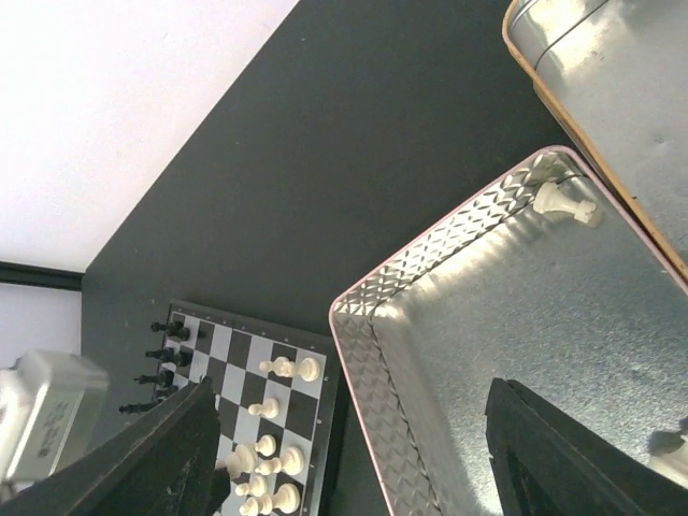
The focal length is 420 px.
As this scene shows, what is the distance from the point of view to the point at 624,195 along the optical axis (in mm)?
169

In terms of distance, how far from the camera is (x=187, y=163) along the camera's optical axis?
1.902 feet

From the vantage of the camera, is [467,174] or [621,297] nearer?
[621,297]

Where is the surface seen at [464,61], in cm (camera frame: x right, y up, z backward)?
(9.0, 14.2, -30.1)

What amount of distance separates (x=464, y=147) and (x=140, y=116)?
481 mm

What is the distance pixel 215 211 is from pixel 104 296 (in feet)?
1.120

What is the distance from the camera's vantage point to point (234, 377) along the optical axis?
1.273 feet

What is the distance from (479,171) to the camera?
27.7 cm

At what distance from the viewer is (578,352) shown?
0.217 m

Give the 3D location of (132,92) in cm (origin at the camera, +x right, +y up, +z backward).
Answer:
(-27.1, 21.8, -54.6)

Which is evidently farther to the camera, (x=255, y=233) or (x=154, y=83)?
(x=154, y=83)

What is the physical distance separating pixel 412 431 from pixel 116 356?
521 mm

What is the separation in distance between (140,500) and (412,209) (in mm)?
270

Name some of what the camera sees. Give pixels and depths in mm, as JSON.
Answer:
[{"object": "shallow pink tin", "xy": [452, 242], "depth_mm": 261}]

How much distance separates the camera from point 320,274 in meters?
0.359

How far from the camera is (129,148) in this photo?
0.622m

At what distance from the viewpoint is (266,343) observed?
36.7 cm

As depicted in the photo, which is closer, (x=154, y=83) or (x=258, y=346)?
(x=258, y=346)
